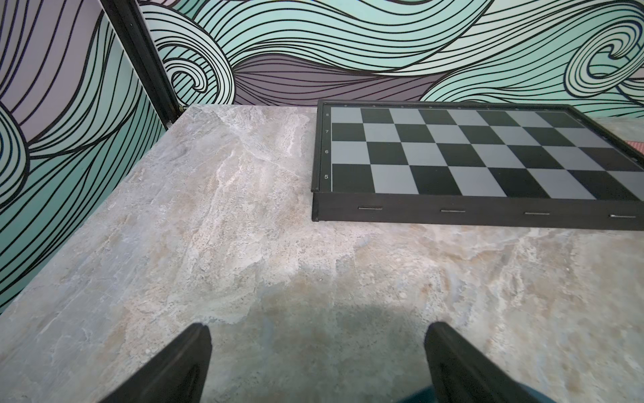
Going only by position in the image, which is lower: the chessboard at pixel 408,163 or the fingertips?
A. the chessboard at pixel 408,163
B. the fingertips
B
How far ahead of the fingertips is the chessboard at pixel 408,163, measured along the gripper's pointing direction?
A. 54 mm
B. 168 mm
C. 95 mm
B
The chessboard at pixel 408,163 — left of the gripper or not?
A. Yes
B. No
B
